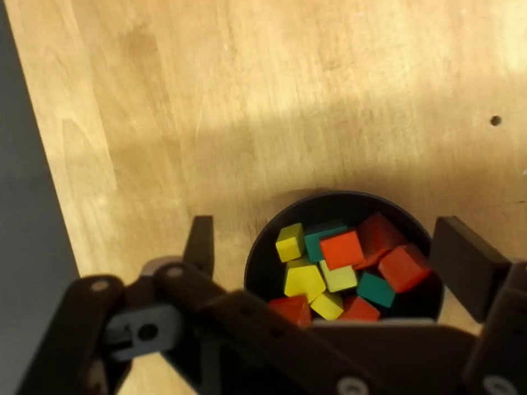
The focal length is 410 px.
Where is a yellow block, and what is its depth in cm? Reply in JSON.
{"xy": [339, 277], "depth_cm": 38.3}
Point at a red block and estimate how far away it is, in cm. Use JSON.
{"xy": [404, 268], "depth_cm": 34.4}
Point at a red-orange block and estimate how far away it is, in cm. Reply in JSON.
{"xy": [342, 251], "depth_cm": 35.5}
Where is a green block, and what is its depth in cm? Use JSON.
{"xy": [374, 290], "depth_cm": 37.7}
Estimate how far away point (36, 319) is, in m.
0.475
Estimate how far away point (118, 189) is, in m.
0.434
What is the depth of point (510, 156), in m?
0.379
